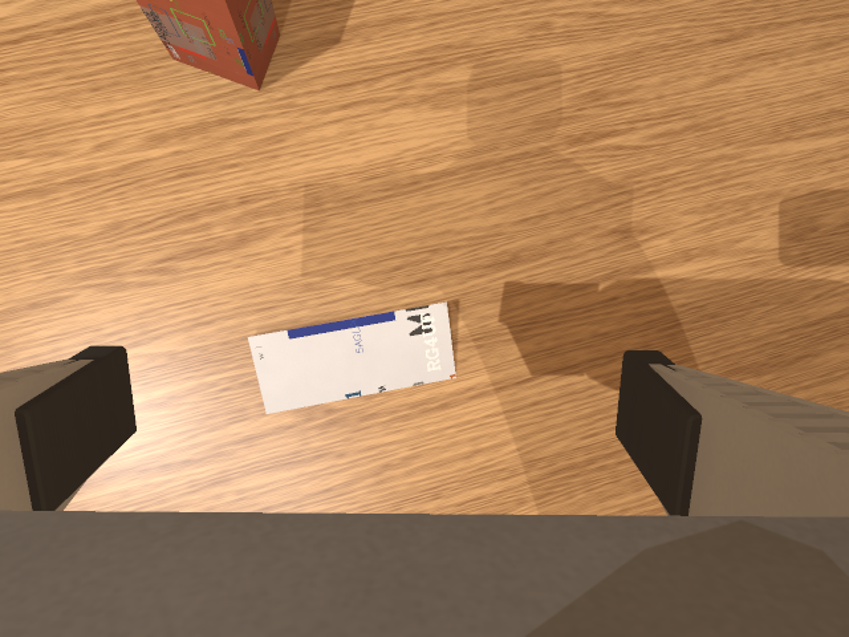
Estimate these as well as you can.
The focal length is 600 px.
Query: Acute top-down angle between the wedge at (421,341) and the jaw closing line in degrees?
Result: 11 degrees.
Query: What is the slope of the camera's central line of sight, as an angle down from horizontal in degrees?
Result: 83 degrees.
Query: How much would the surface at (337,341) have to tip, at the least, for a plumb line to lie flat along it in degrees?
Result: 68 degrees.
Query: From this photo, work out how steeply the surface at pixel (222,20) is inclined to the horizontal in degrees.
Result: 90 degrees.
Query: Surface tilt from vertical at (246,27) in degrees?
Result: 0 degrees.
